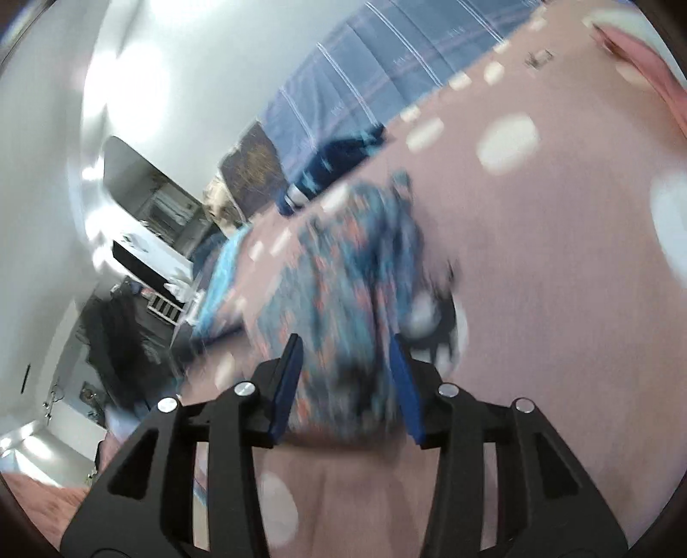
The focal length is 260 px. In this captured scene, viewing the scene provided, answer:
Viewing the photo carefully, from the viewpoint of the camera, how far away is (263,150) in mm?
1272

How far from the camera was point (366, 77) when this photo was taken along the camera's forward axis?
2.708 feet

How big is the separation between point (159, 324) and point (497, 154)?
4.83 m

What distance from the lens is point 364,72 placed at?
822 millimetres

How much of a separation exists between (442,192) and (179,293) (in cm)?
360.9

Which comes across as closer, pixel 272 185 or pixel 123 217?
pixel 272 185

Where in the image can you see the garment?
(344, 301)

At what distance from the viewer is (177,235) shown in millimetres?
3562

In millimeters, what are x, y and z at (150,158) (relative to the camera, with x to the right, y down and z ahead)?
(-1641, -975, 1644)

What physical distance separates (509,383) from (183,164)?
2231mm

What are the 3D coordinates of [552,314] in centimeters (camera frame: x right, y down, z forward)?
(11.1, 2.2, 10.7)

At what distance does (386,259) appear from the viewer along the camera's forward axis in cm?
23.0

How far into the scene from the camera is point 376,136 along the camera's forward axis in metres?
0.55

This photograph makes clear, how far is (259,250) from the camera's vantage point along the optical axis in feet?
2.95

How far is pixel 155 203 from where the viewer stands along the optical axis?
334.3 centimetres

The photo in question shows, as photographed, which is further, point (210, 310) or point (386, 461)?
point (210, 310)

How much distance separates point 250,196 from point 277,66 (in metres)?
0.77

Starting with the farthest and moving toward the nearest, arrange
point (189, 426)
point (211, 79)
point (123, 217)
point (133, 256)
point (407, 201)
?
point (133, 256)
point (123, 217)
point (211, 79)
point (407, 201)
point (189, 426)
